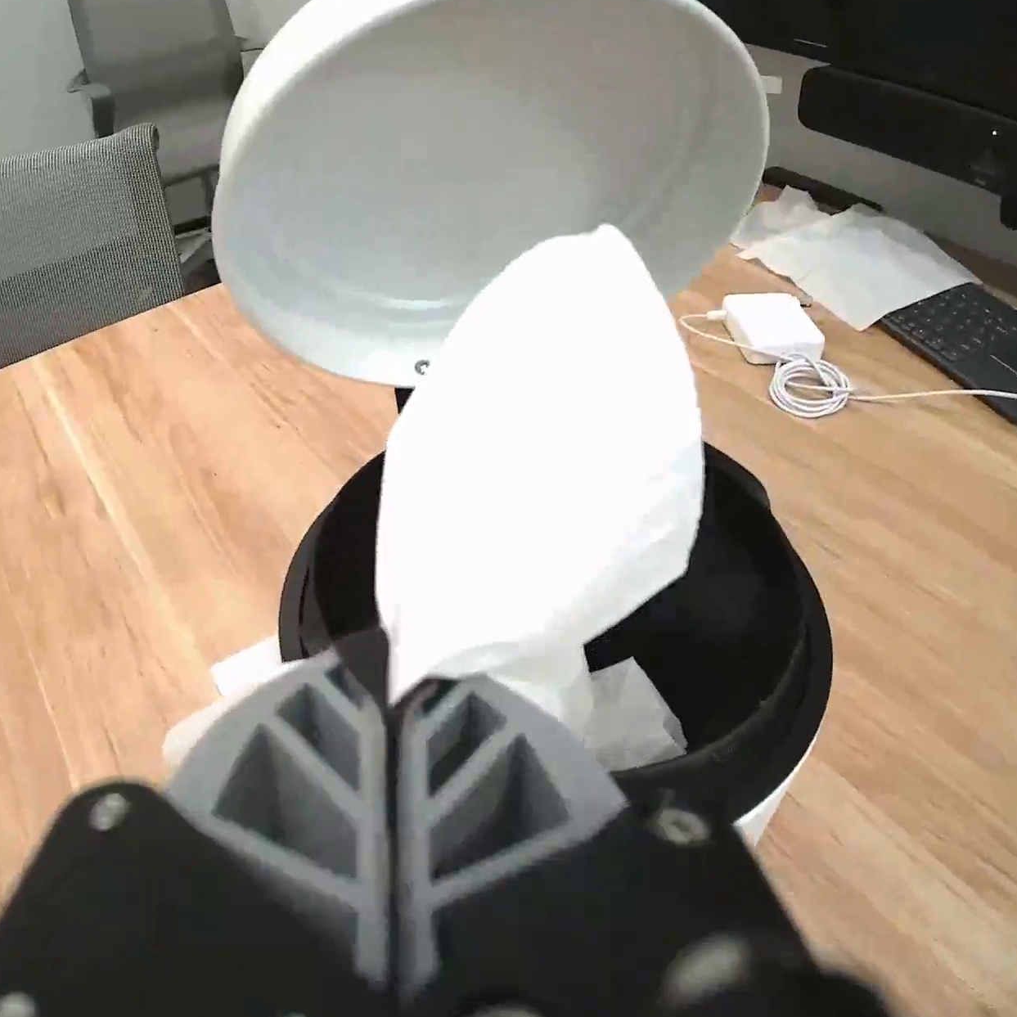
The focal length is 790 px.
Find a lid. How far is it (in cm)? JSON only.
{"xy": [484, 94], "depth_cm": 24.4}
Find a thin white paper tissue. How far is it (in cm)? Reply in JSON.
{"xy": [542, 488], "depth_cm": 12.4}
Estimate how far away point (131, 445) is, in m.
0.705
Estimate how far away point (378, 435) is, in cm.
69.1
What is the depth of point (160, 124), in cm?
221.1
